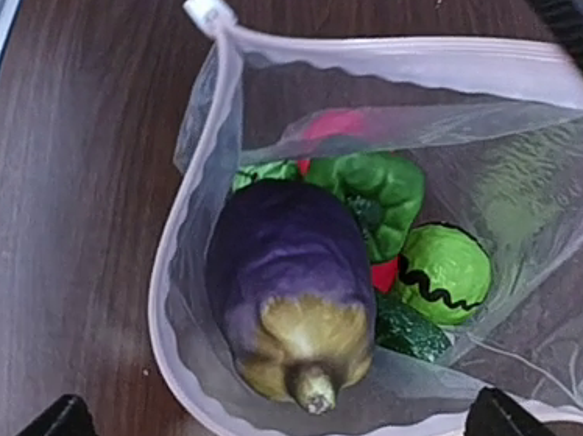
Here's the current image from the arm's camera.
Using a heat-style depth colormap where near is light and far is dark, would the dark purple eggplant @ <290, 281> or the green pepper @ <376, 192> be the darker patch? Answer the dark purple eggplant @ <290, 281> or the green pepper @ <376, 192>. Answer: The green pepper.
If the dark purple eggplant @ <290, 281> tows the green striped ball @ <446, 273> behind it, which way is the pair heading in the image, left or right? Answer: Left.
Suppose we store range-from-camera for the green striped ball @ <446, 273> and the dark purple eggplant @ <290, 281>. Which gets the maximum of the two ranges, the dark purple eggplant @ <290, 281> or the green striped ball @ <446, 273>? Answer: The green striped ball.
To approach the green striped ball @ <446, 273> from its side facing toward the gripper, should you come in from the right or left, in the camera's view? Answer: Left.
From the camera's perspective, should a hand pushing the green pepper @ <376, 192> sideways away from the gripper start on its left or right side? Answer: Left.
